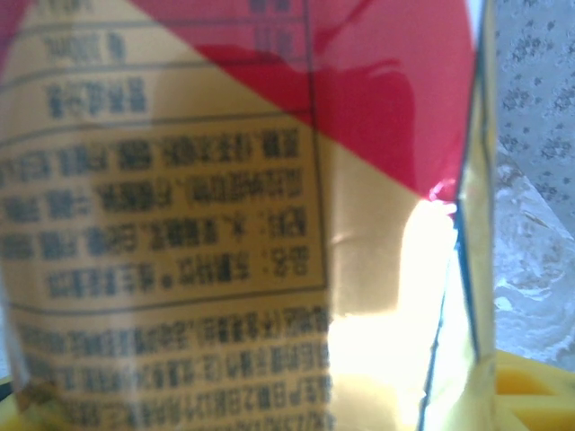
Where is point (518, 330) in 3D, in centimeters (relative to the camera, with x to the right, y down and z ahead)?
(30.6, 15.5, 47.0)

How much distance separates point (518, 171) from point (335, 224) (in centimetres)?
69.0

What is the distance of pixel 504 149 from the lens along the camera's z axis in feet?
2.066

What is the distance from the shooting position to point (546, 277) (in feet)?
1.732

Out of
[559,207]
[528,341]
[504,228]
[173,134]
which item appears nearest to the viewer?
[173,134]

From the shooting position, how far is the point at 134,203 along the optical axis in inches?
1.95

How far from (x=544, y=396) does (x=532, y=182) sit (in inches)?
26.73

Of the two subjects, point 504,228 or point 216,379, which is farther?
point 504,228

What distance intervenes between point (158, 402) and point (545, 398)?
0.205ft

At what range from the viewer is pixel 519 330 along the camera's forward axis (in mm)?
470

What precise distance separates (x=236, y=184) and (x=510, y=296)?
55.4 cm

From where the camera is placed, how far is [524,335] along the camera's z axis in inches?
18.50

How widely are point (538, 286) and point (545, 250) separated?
2.93 inches

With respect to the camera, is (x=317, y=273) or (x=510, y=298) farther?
(x=510, y=298)

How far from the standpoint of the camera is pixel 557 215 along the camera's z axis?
1.961ft

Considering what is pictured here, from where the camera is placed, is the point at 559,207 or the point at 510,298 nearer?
the point at 510,298

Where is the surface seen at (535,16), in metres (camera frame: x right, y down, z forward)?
(0.410, -0.335, 0.585)

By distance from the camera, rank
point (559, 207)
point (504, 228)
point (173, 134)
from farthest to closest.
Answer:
1. point (559, 207)
2. point (504, 228)
3. point (173, 134)

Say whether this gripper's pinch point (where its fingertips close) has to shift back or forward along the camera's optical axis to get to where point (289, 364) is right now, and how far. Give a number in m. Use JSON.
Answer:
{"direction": "back", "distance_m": 0.040}

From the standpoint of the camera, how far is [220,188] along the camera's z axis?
5.1cm

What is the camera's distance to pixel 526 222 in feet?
1.859

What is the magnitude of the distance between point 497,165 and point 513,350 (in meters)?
0.306

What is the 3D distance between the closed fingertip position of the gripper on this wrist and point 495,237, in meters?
0.531

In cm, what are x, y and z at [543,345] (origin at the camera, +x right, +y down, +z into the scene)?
(34.1, 17.5, 47.2)

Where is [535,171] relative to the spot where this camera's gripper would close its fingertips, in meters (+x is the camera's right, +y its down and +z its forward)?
(0.439, -0.115, 0.537)

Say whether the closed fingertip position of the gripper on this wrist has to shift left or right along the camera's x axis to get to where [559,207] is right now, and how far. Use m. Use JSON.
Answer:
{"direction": "right", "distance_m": 0.461}

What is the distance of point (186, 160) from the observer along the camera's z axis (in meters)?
0.050
